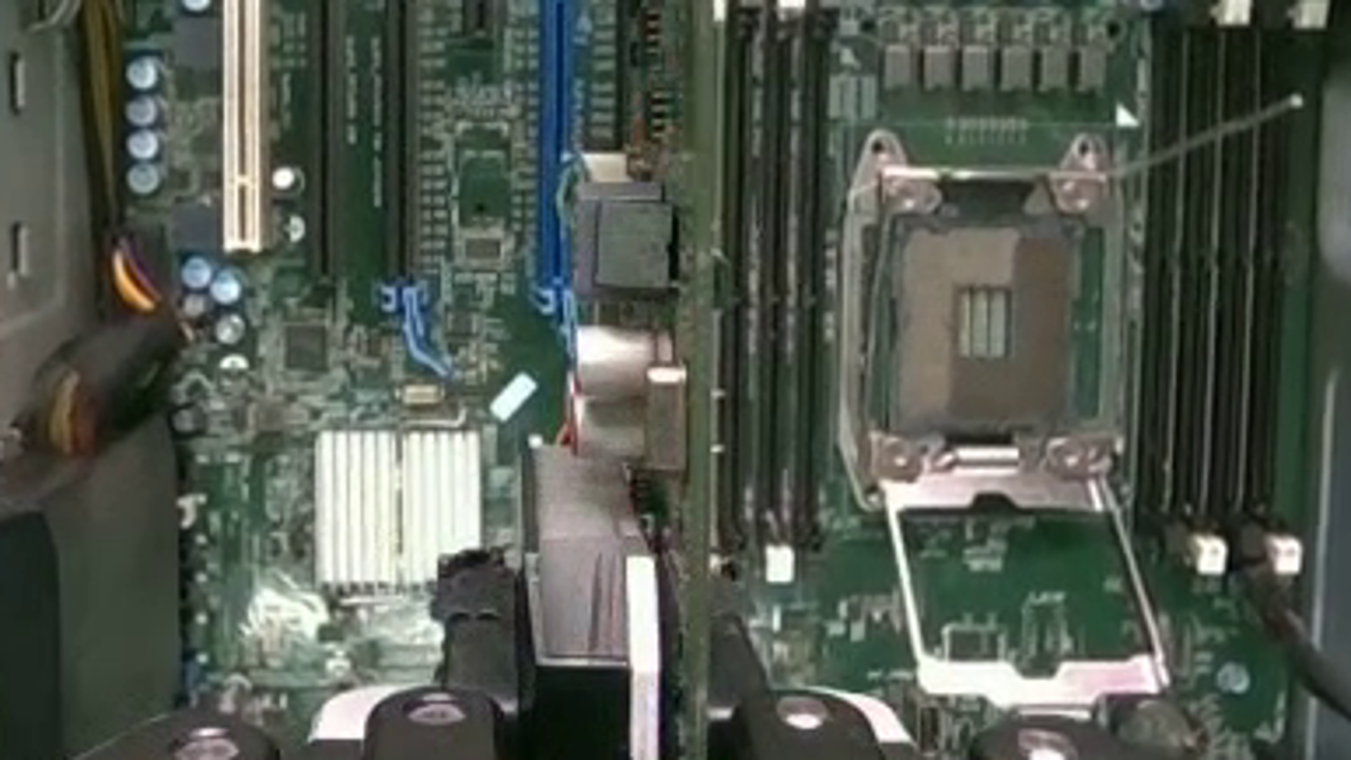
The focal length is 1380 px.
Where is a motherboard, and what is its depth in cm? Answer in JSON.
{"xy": [929, 138], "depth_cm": 36.9}
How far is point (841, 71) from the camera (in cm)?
36.8
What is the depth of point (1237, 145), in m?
0.368
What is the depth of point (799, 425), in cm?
36.9
